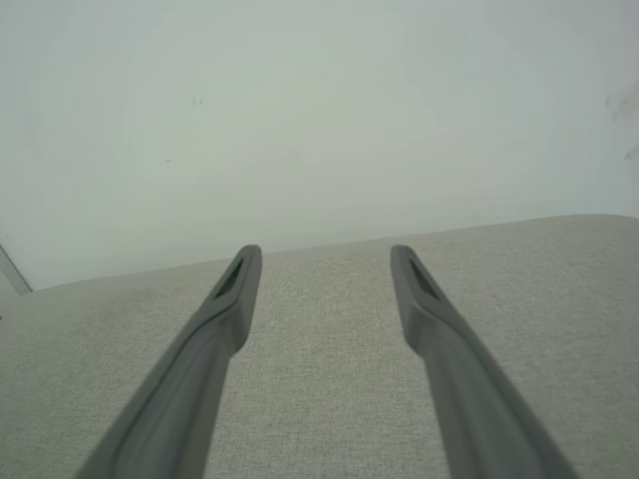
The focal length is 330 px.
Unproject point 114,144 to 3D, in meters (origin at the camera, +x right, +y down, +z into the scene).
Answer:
(-0.418, -0.193, 0.650)

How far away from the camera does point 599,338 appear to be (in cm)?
25.3

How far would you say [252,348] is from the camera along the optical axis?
31.6cm

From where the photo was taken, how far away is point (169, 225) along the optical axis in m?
0.718

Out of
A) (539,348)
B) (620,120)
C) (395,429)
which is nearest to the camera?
(395,429)

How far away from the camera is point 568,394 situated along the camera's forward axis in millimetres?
221

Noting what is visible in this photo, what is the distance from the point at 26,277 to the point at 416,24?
1098 mm

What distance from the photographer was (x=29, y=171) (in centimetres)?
70.2

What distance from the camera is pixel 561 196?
23.08 inches

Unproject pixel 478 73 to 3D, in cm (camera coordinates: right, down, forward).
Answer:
(26.0, -27.2, 51.9)

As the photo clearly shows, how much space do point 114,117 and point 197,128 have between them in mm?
172

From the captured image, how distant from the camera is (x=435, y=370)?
73 mm

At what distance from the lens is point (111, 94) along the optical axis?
605 mm

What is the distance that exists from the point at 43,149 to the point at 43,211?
0.517 ft

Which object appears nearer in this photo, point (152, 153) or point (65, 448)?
point (65, 448)

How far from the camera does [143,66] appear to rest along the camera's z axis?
57.8 cm

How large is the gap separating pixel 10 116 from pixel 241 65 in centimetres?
52.0

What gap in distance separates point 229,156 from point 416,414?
552 millimetres

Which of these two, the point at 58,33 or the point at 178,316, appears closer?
the point at 178,316

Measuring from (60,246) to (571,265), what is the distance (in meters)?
1.010

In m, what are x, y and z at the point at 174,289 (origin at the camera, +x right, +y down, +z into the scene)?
(-0.210, 0.072, 0.468)

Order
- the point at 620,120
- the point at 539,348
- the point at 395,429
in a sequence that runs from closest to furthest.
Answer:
the point at 395,429
the point at 539,348
the point at 620,120
